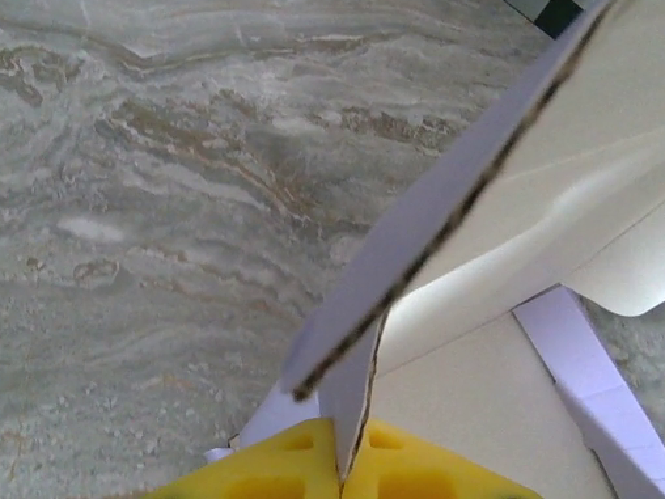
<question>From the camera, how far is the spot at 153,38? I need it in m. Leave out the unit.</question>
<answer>0.361</answer>
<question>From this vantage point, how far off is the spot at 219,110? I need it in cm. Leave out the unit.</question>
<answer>34.7</answer>
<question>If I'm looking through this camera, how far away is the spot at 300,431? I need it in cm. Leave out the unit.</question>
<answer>8.2</answer>
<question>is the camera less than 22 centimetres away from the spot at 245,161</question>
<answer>no</answer>
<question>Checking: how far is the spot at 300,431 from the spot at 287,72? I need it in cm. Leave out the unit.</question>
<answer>34.9</answer>
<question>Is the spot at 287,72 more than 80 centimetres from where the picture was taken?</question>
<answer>no</answer>
